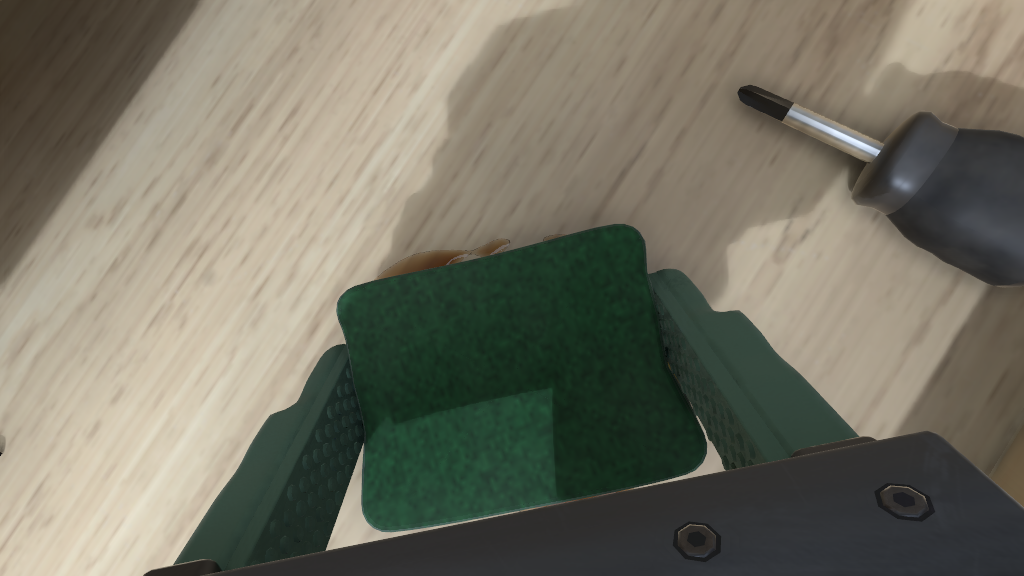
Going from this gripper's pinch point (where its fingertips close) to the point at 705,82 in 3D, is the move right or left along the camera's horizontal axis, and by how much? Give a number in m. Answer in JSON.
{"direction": "right", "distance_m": 0.065}

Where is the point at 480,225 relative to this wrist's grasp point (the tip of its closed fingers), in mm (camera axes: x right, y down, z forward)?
(-9, -35, 22)

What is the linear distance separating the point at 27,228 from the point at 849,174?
284mm

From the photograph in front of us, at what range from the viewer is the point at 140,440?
179 millimetres

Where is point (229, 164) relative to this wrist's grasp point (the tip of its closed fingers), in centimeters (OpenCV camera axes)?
(-9.8, -5.8, 3.5)

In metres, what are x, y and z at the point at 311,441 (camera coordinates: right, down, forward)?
(-0.043, 0.033, 0.114)

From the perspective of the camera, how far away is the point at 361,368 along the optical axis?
0.14 metres

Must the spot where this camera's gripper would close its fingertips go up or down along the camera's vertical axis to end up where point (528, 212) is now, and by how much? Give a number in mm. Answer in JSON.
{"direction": "up", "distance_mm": 39}

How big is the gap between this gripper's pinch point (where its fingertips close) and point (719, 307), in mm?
67

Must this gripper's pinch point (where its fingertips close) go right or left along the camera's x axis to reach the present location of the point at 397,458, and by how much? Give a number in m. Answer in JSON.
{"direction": "left", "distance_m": 0.028}

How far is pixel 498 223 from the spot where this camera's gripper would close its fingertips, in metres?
0.04

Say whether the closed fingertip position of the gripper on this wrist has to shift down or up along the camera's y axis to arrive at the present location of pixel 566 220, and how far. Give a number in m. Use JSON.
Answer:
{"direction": "up", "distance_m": 0.036}

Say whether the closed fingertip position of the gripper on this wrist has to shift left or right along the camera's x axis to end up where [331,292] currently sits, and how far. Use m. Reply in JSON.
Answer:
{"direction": "left", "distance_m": 0.059}

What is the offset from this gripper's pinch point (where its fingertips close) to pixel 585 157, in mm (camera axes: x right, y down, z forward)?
(26, -57, 21)

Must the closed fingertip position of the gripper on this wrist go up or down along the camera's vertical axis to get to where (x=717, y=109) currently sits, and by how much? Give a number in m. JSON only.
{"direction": "up", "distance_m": 0.072}

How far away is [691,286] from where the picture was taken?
0.430 ft

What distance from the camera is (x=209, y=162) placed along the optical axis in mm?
188

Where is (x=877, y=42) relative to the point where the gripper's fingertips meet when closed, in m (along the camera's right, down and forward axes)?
(0.117, -0.092, 0.015)

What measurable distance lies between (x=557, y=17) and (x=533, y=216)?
2.74 inches

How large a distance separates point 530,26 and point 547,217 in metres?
0.07
